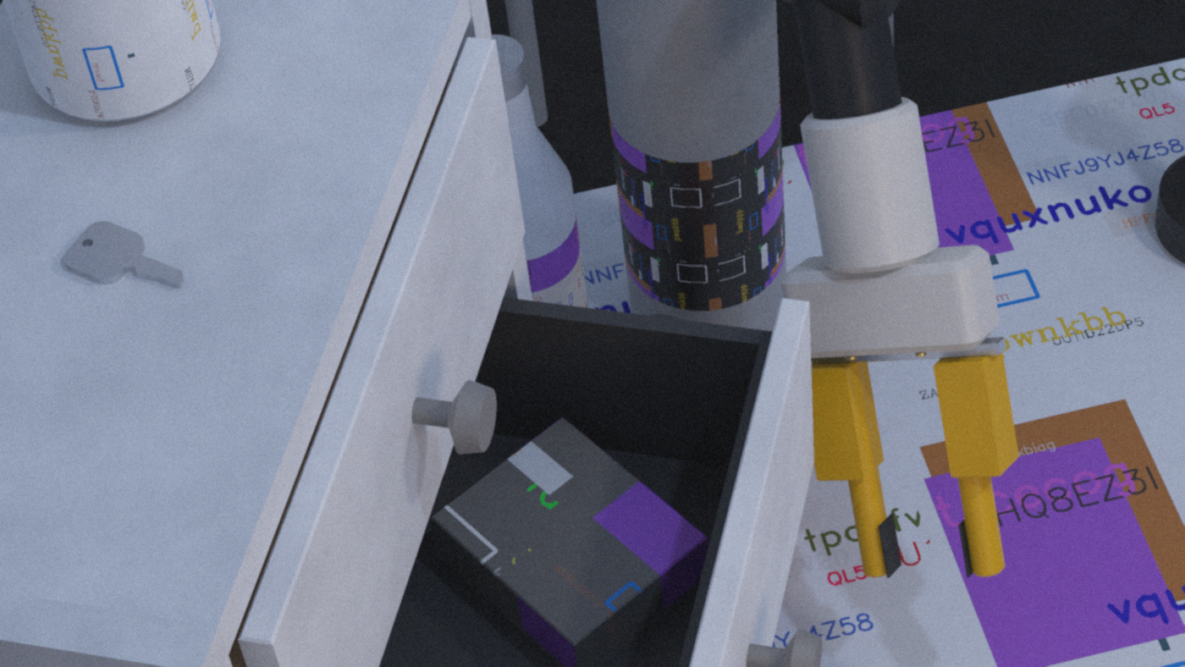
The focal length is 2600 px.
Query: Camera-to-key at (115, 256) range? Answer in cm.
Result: approximately 92.6 cm
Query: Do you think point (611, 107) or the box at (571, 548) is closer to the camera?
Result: the box at (571, 548)
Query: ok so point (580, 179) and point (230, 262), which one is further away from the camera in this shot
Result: point (580, 179)
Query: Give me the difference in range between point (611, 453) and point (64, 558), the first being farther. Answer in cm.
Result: approximately 34.4 cm
